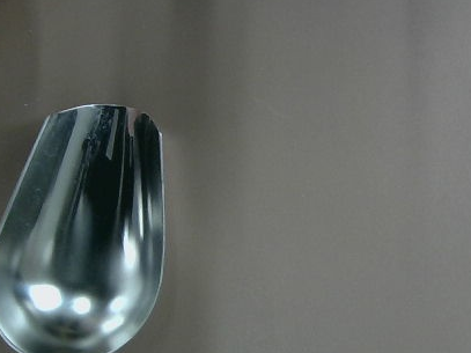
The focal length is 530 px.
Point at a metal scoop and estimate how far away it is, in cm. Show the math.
Location: (76, 238)
Edge pixels: (2, 221), (161, 283)
Size in the image = sqrt((161 - 2)**2 + (283 - 221)**2) = 171 px
Real size ~ 9.7 cm
Distance = focal length * real size / size in the image = 530 * 9.7 / 171 = 30.1 cm
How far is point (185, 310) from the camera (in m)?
0.337
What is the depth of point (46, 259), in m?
0.309
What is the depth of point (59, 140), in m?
0.318
